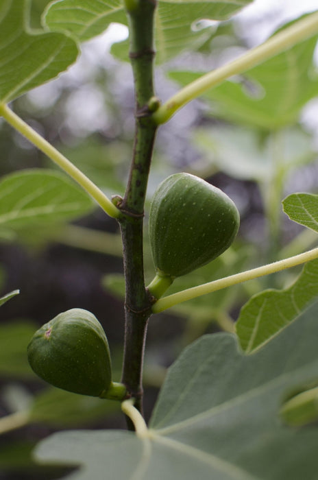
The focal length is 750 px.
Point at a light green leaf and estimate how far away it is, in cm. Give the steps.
Location: (251, 151)
Endpoints: (197, 147), (314, 154)
Size in pixels = sqrt((314 - 197)^2 + (154 - 147)^2) = 117 px
True size ≈ 11.7 cm
Distance from the camera = focal length * true size / size in pixels = 750 * 11.7 / 117 = 75.0 cm
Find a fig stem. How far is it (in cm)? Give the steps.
Location: (135, 417)
Endpoints: (125, 400), (145, 437)
Size in pixels = sqrt((145 - 125)^2 + (437 - 400)^2) = 42 px
True size ≈ 1.7 cm
Distance from the camera = focal length * true size / size in pixels = 750 * 1.7 / 42 = 30.4 cm
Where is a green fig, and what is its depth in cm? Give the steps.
Location: (190, 224)
Endpoints: (168, 282), (206, 182)
Size in pixels = sqrt((206 - 168)^2 + (282 - 182)^2) = 107 px
True size ≈ 4.5 cm
Distance from the camera = focal length * true size / size in pixels = 750 * 4.5 / 107 = 31.5 cm
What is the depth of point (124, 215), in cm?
30.8
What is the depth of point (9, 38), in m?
0.317
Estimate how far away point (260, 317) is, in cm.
31.6
